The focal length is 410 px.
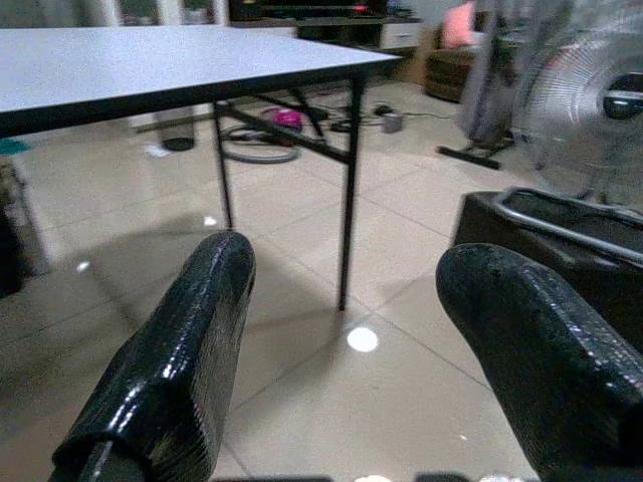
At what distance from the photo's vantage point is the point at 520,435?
0.245 ft

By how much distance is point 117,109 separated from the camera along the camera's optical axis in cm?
50.3

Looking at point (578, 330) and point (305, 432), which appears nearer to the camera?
point (578, 330)

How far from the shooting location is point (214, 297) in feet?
0.241

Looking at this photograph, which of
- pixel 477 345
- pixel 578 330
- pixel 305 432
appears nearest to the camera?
pixel 578 330

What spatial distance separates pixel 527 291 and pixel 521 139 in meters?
1.158

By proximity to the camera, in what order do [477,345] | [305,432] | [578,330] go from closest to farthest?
[578,330], [477,345], [305,432]

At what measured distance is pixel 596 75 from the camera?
94.7 cm

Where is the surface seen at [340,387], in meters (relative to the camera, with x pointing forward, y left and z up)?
(0.942, -0.042, -0.348)

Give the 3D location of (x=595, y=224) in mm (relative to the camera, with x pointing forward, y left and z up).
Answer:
(1057, -712, 32)

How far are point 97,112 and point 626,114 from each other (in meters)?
1.054

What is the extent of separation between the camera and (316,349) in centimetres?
102.6

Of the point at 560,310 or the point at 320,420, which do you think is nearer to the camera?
the point at 560,310

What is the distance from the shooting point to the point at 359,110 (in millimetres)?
901

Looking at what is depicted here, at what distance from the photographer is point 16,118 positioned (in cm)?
43.4

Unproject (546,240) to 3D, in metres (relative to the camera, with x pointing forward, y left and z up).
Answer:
(1.000, -0.552, -0.009)

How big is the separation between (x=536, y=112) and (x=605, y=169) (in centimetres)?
21.8

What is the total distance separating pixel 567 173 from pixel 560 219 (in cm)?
12.1

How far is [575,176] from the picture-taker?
1055 mm

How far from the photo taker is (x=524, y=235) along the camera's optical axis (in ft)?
3.379

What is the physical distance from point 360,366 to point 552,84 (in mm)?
837

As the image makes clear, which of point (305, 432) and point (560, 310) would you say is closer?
point (560, 310)
